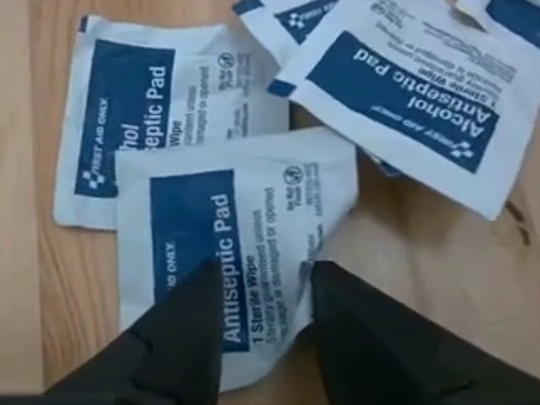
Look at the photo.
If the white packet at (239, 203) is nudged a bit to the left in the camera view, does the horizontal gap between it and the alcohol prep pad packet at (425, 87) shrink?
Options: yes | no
no
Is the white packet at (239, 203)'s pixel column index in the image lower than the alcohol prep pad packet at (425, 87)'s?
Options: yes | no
yes
